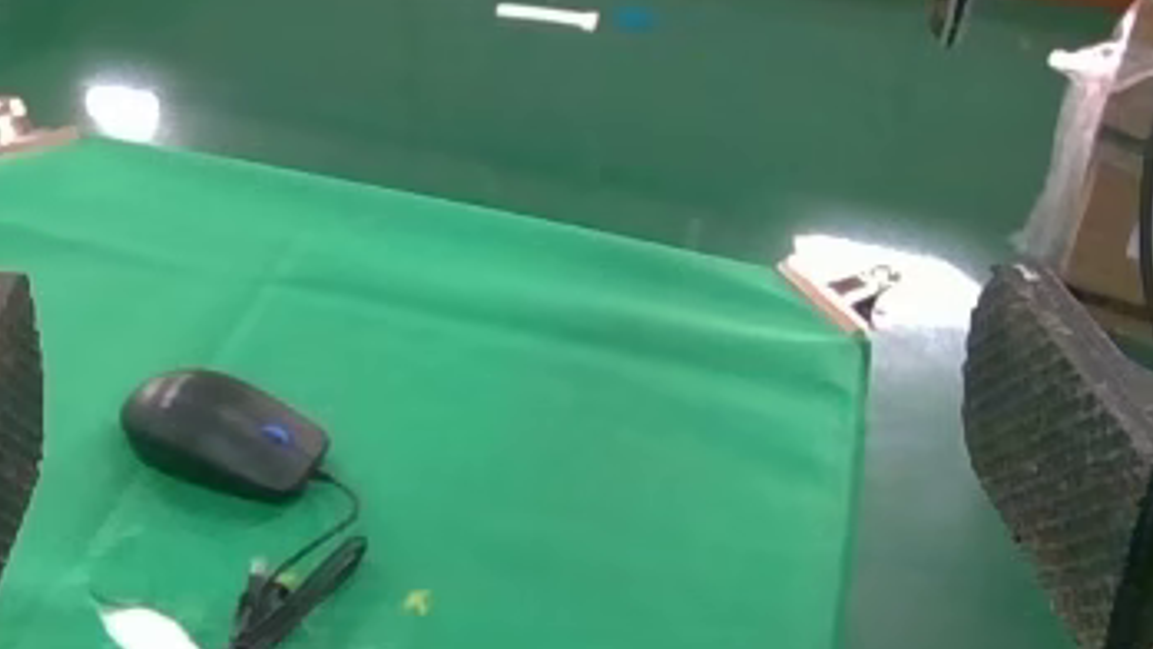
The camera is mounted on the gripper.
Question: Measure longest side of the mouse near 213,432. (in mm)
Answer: 96

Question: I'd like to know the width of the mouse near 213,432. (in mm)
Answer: 52

